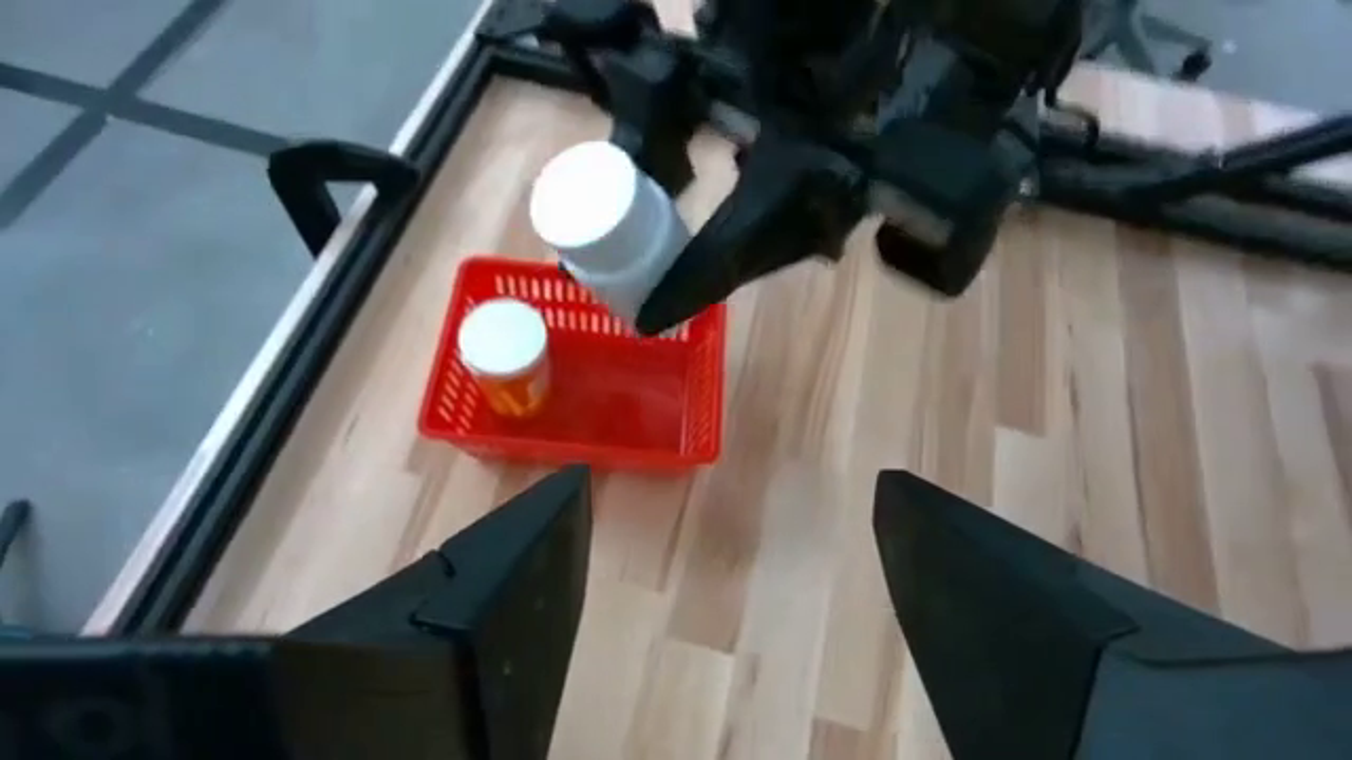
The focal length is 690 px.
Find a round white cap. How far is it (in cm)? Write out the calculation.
Position in the image: (503, 334)
Edge pixels: (459, 337), (546, 337)
Apparent size = 546 - 459 = 87 px
Actual size ≈ 4.4 cm
Distance from the camera = focal length × actual size / apparent size = 690 × 4.4 / 87 = 34.9 cm
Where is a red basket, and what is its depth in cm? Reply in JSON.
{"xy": [630, 414], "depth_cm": 41.1}
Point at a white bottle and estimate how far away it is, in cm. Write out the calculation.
Position in the image: (607, 220)
Edge pixels: (546, 165), (663, 275)
Apparent size = √((663 - 546)² + (275 - 165)²) = 161 px
Actual size ≈ 4.9 cm
Distance from the camera = focal length × actual size / apparent size = 690 × 4.9 / 161 = 21.0 cm
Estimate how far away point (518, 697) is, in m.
0.072
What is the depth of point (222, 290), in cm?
140.1
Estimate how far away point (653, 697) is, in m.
0.342
